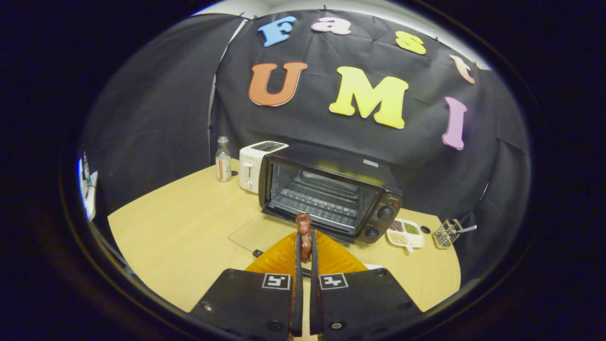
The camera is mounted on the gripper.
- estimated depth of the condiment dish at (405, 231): 0.380 m
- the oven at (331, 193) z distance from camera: 0.505 m
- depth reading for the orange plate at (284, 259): 0.086 m
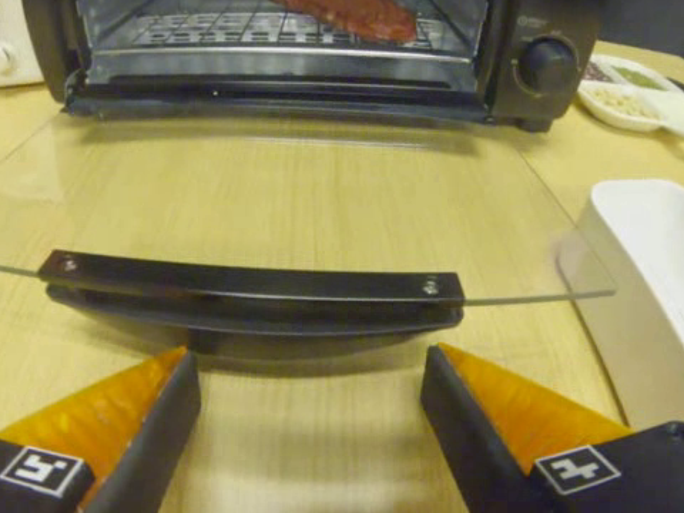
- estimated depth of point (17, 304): 0.163 m
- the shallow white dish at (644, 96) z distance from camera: 0.322 m
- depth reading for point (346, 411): 0.152 m
